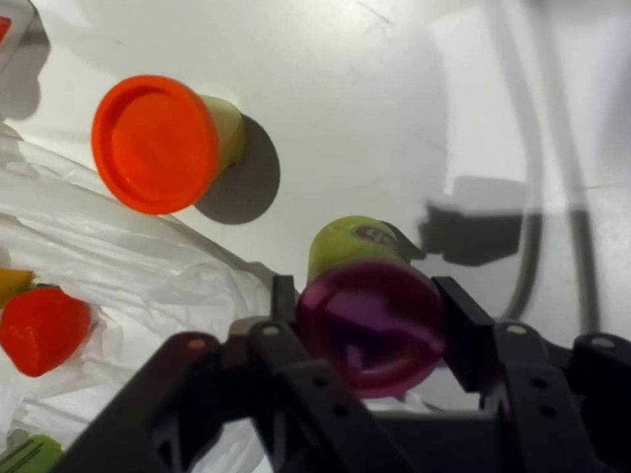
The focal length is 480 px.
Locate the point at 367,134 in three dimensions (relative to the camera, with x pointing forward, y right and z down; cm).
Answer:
(20.9, 2.2, -4.4)

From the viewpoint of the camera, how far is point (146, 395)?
0.096 meters

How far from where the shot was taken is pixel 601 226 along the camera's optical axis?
19.7 cm

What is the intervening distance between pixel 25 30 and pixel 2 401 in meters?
0.231

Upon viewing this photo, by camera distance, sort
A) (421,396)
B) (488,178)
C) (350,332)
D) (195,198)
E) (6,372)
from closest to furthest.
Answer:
1. (350,332)
2. (195,198)
3. (488,178)
4. (421,396)
5. (6,372)

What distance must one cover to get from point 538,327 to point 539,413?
134mm

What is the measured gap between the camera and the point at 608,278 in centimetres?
20.1

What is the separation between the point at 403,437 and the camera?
3.56 inches

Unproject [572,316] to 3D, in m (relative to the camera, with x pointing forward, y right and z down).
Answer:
(0.209, 0.106, 0.033)

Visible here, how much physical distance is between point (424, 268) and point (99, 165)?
14.3 centimetres

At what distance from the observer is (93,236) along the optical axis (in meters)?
0.222

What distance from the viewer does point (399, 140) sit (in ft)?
0.679

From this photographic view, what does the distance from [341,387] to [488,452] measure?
0.092 feet

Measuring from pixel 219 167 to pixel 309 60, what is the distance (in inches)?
2.44

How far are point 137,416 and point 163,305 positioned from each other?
5.75 inches

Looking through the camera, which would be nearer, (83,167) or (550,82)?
(550,82)

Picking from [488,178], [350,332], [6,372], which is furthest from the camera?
[6,372]

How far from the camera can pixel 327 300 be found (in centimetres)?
14.2

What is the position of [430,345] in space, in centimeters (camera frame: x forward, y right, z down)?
(14.4, 3.3, 3.2)

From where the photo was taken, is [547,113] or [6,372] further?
[6,372]

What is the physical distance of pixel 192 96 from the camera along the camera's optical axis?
0.554 ft

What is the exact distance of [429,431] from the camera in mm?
93
